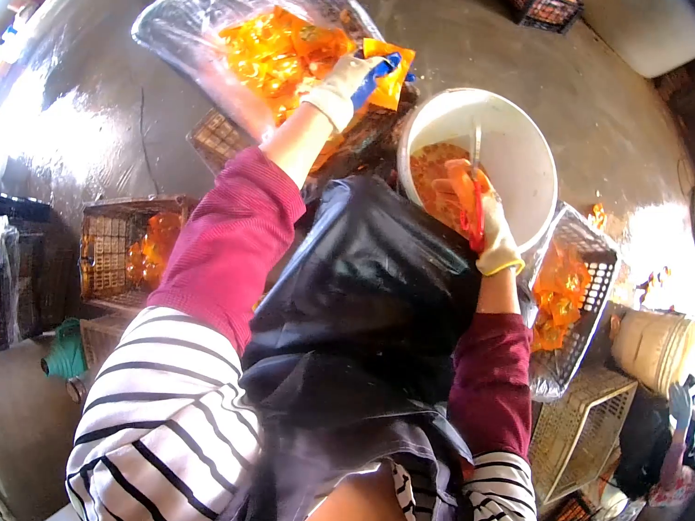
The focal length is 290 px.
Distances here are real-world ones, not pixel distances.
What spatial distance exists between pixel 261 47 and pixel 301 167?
359 millimetres

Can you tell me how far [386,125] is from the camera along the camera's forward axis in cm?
51.1

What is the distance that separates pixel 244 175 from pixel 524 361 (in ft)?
1.259

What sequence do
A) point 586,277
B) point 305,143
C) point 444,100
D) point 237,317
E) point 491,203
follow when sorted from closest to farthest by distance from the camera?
point 237,317, point 305,143, point 491,203, point 444,100, point 586,277

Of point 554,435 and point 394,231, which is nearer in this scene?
point 394,231

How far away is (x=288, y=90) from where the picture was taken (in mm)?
486

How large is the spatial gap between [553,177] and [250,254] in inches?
21.22

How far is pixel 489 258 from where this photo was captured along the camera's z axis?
33.2 centimetres

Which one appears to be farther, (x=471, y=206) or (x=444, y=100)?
(x=444, y=100)

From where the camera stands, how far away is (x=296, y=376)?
0.661 feet

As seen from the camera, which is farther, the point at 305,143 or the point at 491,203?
the point at 491,203

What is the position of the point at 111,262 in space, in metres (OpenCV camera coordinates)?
(-0.788, 0.015, 0.714)

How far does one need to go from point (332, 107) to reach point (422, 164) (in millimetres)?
446

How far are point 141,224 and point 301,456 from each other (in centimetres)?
98.1

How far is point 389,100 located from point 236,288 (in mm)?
322

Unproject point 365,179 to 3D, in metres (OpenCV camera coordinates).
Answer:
(0.024, -0.106, 0.366)

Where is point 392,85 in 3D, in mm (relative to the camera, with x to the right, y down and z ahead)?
(66, -245, 345)

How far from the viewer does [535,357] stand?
0.713 meters

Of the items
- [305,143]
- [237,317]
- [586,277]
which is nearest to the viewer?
[237,317]

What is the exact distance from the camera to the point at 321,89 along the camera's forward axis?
0.949ft

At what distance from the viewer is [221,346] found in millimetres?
173

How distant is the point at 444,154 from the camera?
678mm

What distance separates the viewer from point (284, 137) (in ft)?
0.930
